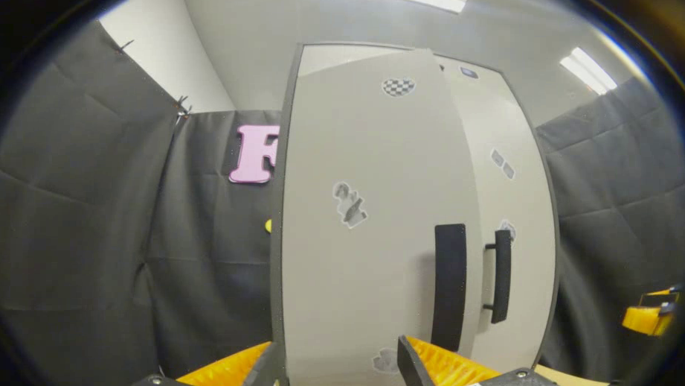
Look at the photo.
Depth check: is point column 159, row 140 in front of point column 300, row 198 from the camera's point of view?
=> No.
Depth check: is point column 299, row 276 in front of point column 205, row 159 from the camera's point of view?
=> Yes.
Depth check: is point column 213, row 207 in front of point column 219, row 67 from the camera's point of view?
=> Yes.
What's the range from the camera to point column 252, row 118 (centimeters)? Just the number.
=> 120.2
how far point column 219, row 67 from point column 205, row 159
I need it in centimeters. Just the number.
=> 223.7
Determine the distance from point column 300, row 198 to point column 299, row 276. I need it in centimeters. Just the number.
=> 12.4
